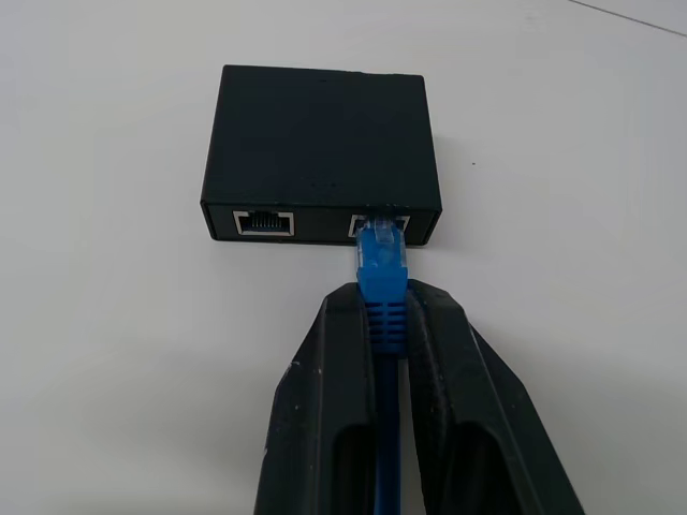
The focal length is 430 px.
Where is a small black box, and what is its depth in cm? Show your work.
Pixel: (321, 149)
Opposite edges: (208, 152), (435, 160)
Apparent size = sqrt((435 - 208)^2 + (160 - 152)^2) = 227 px
Real size ≈ 5.5 cm
Distance = focal length * real size / apparent size = 430 * 5.5 / 227 = 10.4 cm
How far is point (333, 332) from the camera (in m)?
0.071
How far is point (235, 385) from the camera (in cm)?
9.3
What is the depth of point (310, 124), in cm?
10.6
